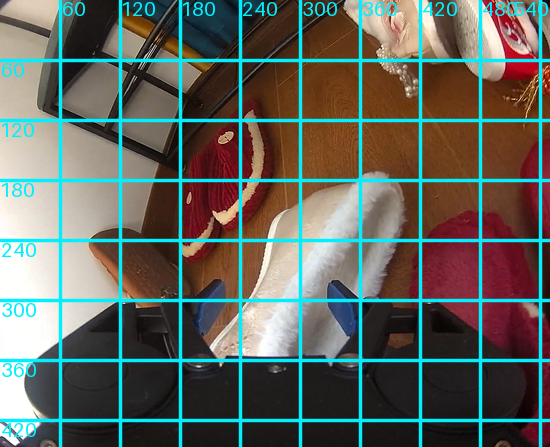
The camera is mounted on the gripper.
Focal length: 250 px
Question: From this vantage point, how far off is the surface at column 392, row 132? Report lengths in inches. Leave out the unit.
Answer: 9.0

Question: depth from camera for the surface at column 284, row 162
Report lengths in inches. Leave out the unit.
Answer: 13.6

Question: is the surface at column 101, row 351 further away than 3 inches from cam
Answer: no

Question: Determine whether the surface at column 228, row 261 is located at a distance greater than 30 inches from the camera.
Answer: no

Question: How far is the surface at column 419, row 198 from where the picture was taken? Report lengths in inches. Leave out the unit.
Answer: 7.4

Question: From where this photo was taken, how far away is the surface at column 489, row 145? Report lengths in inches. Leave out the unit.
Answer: 5.8

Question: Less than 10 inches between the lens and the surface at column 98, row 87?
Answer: no

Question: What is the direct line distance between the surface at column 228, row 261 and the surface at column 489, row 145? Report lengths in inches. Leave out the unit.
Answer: 13.7

